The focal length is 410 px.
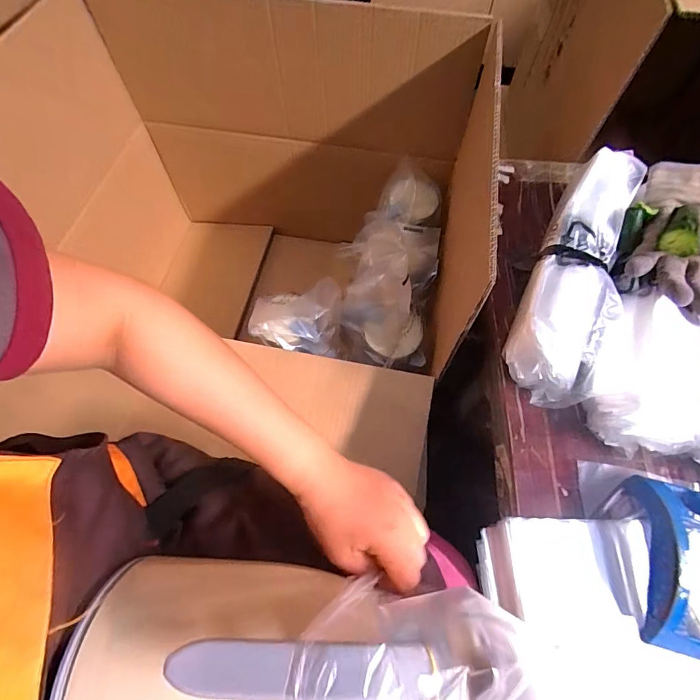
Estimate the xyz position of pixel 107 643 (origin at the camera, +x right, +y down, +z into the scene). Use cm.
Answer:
(-15.0, 18.2, 25.4)

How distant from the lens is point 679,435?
13.89 inches

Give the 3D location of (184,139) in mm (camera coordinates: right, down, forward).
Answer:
(-362, -459, 896)

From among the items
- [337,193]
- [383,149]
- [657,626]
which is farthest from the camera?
[337,193]

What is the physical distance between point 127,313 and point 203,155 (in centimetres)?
76.2

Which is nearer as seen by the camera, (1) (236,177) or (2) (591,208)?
(2) (591,208)

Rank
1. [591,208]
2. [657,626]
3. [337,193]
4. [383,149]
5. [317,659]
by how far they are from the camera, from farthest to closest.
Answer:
[337,193], [383,149], [591,208], [657,626], [317,659]

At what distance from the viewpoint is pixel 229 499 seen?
41.9 centimetres

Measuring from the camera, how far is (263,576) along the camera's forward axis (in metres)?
0.300

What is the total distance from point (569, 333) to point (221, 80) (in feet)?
2.521

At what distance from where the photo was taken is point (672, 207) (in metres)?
0.436

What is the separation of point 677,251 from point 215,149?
855 millimetres

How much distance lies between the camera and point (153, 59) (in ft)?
2.467

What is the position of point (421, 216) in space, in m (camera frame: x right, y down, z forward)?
(0.125, -0.235, 0.722)

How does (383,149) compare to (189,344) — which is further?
(383,149)

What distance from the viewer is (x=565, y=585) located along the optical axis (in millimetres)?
335

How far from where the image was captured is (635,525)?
0.363 meters

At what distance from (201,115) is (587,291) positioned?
31.76 inches

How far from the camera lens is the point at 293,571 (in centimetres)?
30.7

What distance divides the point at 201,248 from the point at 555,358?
3.389ft

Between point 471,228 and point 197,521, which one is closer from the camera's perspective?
point 197,521

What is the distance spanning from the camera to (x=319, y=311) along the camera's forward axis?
2.021 ft

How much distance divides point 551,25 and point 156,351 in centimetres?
85.8
